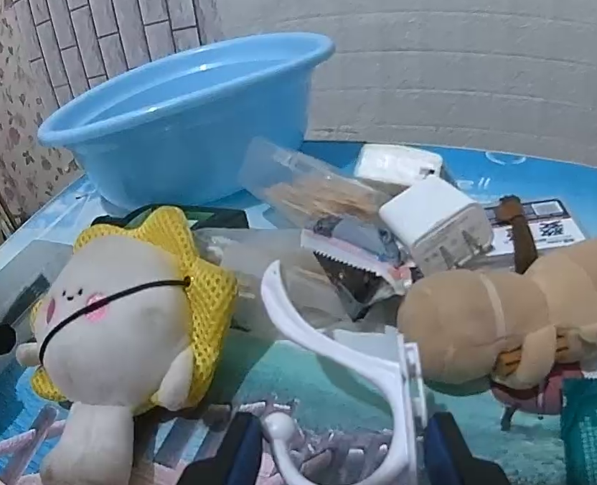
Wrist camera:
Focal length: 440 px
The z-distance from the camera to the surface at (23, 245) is thirty-six centimetres.
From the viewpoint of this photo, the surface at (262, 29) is seventy-eight centimetres away.
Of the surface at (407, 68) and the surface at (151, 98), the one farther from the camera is the surface at (407, 68).
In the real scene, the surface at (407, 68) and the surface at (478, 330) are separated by seventy centimetres, point to point.
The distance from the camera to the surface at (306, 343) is thirteen centimetres.
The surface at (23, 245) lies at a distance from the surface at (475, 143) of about seventy-four centimetres.
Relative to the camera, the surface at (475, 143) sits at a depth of seventy-seven centimetres.
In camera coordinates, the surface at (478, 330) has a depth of fourteen centimetres.
